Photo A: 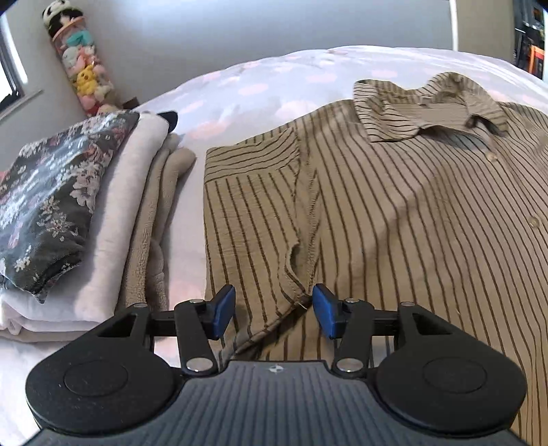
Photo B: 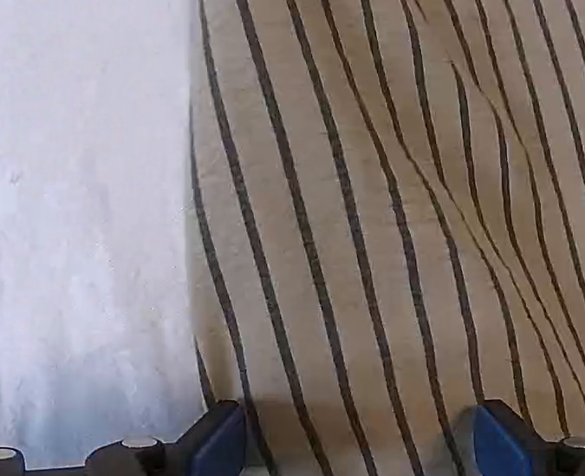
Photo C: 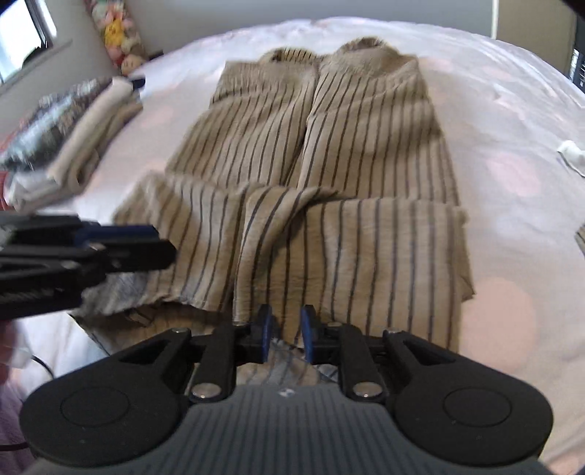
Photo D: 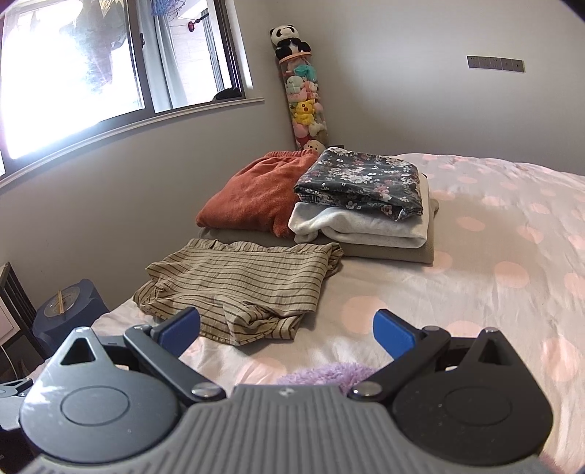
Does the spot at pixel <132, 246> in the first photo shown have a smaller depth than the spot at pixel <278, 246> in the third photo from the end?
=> no
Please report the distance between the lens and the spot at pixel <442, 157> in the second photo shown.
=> 15.3 cm
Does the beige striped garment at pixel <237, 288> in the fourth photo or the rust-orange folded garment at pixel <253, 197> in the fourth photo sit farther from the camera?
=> the rust-orange folded garment
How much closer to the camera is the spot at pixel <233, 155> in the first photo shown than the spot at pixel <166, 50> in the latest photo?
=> 175.8 cm
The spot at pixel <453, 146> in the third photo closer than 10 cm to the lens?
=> no
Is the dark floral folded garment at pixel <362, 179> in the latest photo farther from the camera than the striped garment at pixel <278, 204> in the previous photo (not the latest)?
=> yes
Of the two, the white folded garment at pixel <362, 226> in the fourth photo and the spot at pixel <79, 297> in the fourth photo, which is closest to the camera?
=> the white folded garment at pixel <362, 226> in the fourth photo
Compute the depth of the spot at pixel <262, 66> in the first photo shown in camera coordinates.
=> 63.4 cm
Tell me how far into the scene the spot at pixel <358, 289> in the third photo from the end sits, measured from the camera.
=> 13.6 cm
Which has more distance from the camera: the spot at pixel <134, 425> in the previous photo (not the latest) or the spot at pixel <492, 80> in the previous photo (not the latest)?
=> the spot at pixel <492, 80> in the previous photo (not the latest)
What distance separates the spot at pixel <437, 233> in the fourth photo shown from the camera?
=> 49.3 cm
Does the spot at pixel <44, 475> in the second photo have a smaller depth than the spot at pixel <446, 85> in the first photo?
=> yes
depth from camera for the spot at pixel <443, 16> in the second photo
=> 15.9 cm
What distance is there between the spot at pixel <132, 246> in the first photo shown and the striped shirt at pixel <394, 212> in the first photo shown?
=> 21.4 cm
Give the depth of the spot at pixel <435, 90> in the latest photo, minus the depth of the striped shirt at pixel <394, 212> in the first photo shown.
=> 122.6 cm
